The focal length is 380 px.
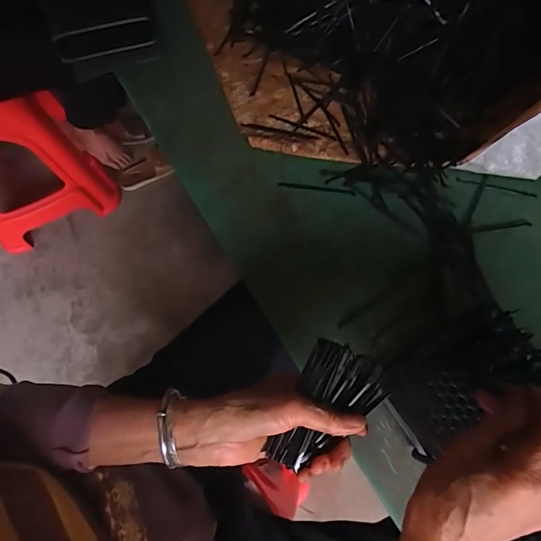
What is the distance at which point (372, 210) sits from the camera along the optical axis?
0.518m

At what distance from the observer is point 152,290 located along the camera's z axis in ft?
3.689

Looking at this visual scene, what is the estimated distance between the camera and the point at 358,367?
0.328 metres

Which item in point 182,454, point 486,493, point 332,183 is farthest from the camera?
point 332,183

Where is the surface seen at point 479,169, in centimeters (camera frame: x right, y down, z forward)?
(28.8, -13.9, 51.9)

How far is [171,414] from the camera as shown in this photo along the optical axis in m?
0.306

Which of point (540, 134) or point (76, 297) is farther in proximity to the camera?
point (76, 297)

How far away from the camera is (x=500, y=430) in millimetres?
258

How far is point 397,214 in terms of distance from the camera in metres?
0.515

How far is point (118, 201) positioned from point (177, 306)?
0.413m

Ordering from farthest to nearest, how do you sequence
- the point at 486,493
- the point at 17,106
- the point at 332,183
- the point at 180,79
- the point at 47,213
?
the point at 47,213 → the point at 17,106 → the point at 180,79 → the point at 332,183 → the point at 486,493

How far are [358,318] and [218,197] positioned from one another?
0.839 feet

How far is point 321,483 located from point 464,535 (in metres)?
0.803

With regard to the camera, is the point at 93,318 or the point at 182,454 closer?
the point at 182,454

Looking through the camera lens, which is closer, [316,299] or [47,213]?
[316,299]

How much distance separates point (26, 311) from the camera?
3.773 feet

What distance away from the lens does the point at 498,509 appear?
0.225 m

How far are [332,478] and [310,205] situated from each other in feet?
2.464

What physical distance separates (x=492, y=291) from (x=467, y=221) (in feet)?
0.331

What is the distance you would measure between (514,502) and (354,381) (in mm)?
134

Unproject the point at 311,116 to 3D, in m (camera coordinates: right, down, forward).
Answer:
(0.062, -0.229, 0.565)

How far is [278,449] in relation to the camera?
0.316 metres

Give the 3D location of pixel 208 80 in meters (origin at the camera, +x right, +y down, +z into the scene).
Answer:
(-0.099, -0.306, 0.619)
